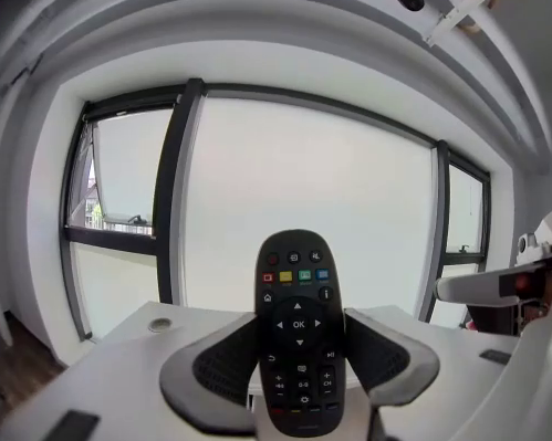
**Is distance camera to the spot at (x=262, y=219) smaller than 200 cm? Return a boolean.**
true

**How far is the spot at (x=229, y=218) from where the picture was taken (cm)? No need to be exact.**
83 cm

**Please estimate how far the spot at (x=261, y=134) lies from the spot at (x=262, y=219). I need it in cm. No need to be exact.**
45 cm

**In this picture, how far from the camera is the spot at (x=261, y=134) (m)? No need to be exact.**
0.84 m

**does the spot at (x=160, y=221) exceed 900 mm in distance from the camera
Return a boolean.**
false

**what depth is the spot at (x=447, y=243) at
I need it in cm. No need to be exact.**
88 cm

